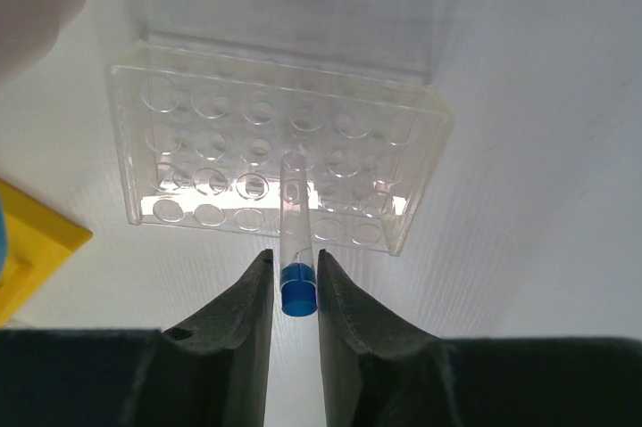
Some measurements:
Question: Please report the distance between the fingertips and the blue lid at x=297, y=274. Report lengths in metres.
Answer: 0.012 metres

